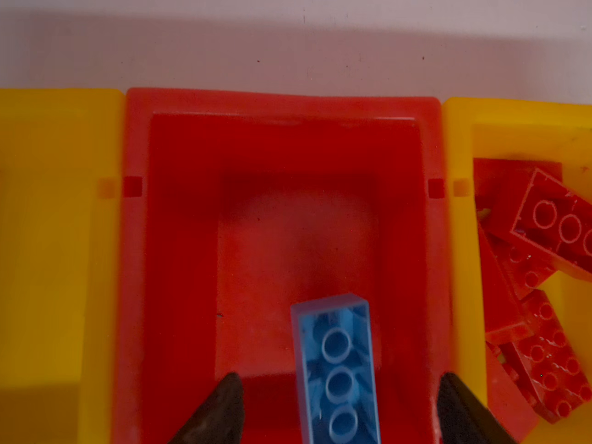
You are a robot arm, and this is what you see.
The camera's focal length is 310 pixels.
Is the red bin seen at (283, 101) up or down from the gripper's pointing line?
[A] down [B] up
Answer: B
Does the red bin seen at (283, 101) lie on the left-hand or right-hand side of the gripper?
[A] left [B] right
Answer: A
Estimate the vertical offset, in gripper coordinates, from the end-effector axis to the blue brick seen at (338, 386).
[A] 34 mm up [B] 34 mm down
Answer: B
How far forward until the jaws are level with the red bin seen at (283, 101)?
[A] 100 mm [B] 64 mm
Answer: B
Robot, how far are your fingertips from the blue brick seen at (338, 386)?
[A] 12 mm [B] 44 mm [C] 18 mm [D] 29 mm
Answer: B
